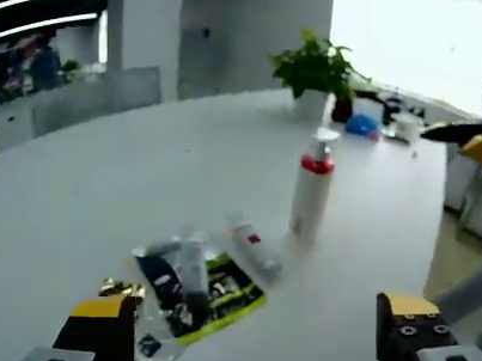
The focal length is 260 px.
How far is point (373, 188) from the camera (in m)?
0.529
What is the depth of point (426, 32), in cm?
141.6
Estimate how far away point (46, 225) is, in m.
0.344
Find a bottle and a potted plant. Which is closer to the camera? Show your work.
Bottle: at (316, 163), depth ~ 30.5 cm
Potted plant: at (316, 71), depth ~ 86.6 cm
Compare the depths: 30.5 < 86.6
Closer to the camera: bottle
